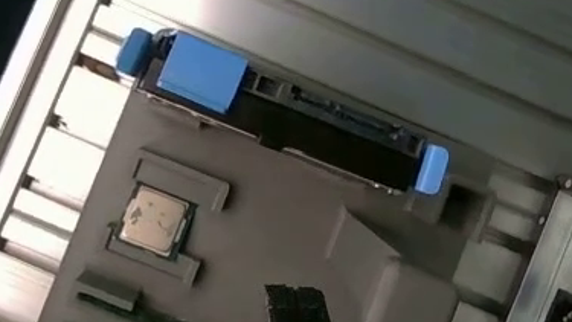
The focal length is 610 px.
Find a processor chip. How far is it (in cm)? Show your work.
Position in the image: (156, 218)
Edge pixels: (125, 210), (182, 232)
Apparent size = sqrt((182 - 125)^2 + (232 - 210)^2) = 61 px
Physical size ≈ 3.5 cm
Depth = focal length * physical size / apparent size = 610 * 3.5 / 61 = 35.0 cm
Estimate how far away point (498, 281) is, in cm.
36.3
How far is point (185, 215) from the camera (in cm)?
35.0
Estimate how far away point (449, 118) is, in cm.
36.8
